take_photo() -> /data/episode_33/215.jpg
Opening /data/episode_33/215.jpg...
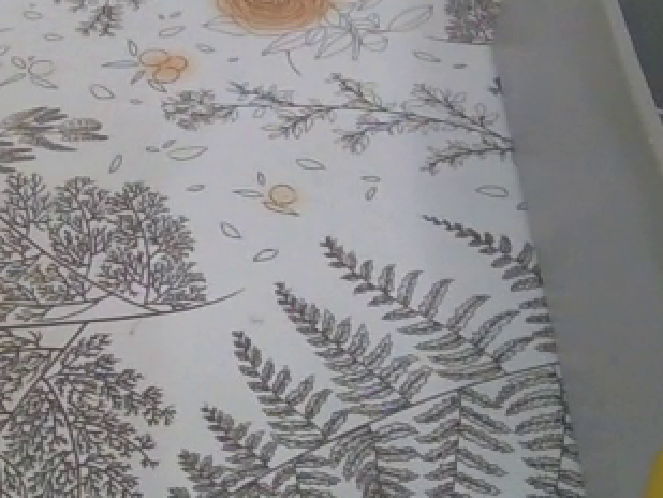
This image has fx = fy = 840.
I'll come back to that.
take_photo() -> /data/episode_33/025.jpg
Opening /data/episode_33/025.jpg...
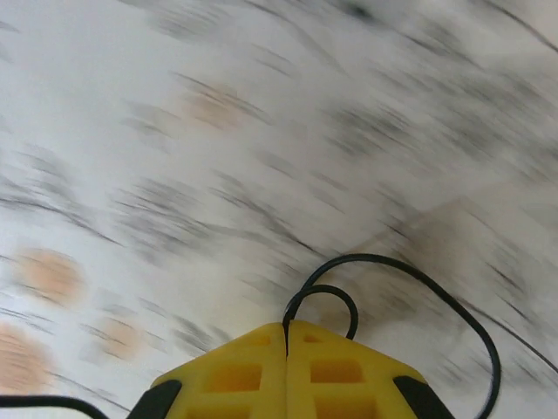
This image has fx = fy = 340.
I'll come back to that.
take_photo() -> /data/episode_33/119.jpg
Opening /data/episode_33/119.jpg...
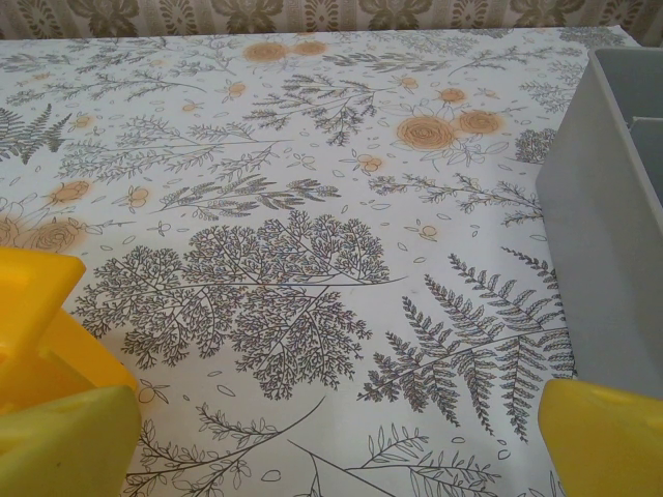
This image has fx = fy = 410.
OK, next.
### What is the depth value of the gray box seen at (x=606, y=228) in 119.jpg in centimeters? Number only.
15

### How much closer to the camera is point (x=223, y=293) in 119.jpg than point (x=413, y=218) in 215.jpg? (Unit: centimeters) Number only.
4

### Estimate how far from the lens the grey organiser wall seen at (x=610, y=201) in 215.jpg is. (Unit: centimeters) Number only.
17

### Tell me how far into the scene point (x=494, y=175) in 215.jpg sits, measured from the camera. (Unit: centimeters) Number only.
25

